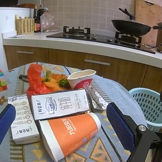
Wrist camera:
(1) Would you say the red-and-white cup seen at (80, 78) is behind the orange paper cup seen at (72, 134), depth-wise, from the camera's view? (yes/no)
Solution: Yes.
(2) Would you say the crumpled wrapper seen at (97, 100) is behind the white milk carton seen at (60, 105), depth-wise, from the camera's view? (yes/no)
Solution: Yes.
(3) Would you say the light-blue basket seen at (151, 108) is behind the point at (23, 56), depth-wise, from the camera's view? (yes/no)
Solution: No.
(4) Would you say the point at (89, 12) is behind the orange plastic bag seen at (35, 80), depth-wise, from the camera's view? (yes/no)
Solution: Yes.
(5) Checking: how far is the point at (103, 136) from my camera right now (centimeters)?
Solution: 24.9
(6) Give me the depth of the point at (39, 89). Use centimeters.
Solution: 27.7
